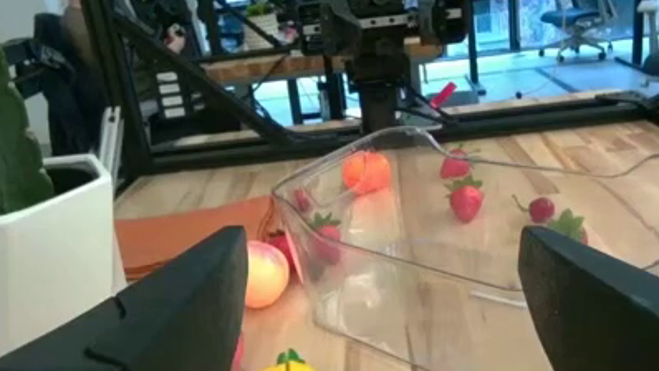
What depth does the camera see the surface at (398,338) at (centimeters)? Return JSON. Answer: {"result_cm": 34.7}
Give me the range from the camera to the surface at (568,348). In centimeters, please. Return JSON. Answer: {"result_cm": 9.0}
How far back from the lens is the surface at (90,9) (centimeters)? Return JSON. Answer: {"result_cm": 71.4}
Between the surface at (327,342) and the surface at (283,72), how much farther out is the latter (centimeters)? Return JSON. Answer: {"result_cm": 125.8}
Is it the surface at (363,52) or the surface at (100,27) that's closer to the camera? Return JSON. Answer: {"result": "surface at (363,52)"}
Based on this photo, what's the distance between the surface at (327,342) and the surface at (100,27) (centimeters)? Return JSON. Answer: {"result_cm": 55.7}
